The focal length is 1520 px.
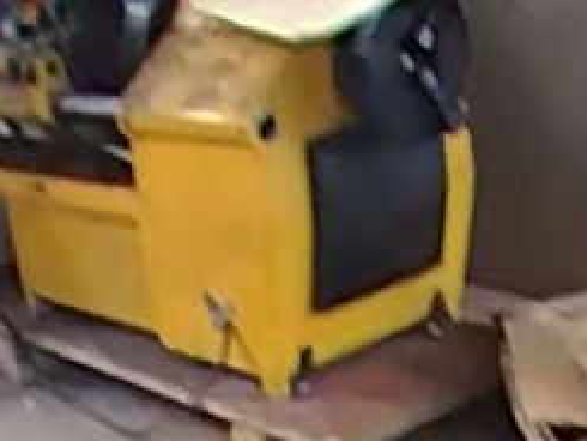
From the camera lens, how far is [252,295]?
159.4 centimetres

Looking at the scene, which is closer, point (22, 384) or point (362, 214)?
point (362, 214)

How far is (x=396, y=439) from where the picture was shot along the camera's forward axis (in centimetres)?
163.0

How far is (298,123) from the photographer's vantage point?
5.072 feet

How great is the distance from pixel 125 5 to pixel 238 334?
0.420 m

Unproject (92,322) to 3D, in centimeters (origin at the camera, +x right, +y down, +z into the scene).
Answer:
(-23.9, 12.2, 184.3)

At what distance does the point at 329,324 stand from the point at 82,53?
1.486ft

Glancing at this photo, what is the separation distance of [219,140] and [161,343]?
290 millimetres

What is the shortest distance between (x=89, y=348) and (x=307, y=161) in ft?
1.497

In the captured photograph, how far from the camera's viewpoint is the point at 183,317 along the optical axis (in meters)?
1.694

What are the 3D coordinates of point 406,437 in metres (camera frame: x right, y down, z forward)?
(0.123, 0.237, 1.663)

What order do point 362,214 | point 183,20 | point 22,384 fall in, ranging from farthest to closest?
point 22,384 > point 183,20 > point 362,214

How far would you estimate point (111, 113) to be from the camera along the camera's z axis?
1713mm

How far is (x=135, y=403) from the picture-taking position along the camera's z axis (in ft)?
5.911

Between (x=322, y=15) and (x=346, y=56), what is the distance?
0.049 meters

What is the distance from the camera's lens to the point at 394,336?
1.693 metres

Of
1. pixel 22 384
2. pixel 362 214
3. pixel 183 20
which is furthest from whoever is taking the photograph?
pixel 22 384

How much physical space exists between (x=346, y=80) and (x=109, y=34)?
0.378 m

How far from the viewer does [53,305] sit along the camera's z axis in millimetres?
1892

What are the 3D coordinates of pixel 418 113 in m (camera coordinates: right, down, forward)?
(0.130, -0.111, 1.583)

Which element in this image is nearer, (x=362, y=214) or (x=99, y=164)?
(x=362, y=214)

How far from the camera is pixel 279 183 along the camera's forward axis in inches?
60.77

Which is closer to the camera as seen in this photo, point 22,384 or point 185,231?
point 185,231
